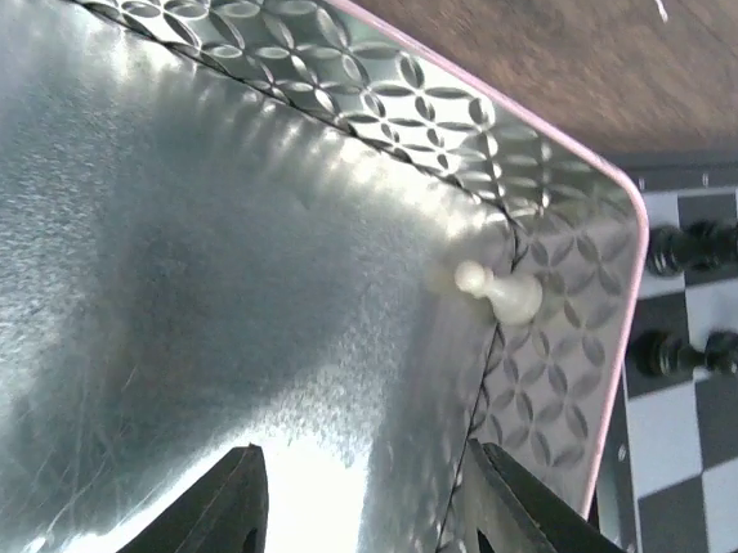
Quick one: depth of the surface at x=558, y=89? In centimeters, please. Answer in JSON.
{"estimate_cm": 17.1}
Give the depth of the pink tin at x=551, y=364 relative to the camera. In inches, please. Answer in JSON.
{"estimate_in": 5.0}
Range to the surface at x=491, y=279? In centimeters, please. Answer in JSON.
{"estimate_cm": 13.7}
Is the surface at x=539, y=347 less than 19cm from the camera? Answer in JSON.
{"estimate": true}
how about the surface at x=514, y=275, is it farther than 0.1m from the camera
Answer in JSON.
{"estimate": true}
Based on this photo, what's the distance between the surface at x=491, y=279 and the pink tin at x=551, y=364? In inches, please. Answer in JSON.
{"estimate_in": 1.1}
